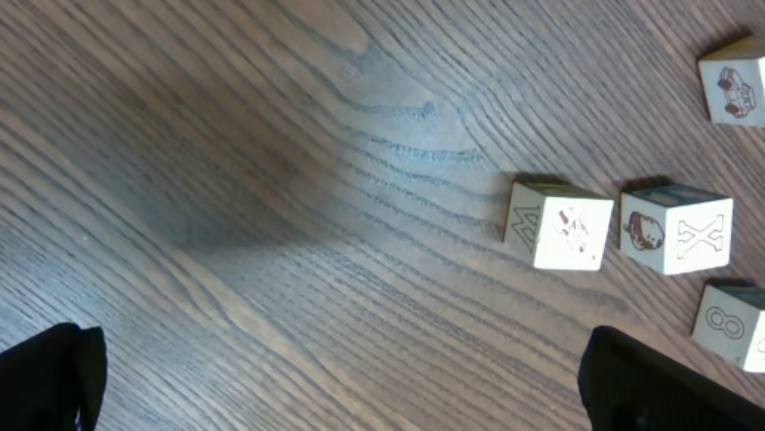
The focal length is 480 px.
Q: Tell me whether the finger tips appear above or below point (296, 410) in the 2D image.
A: Above
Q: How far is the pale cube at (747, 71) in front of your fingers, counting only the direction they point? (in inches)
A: 4.9 inches
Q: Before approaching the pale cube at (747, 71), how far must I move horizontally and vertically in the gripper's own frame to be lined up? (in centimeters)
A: Right by 17.3 centimeters and up by 2.8 centimeters
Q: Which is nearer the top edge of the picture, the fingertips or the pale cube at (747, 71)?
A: The pale cube at (747, 71)
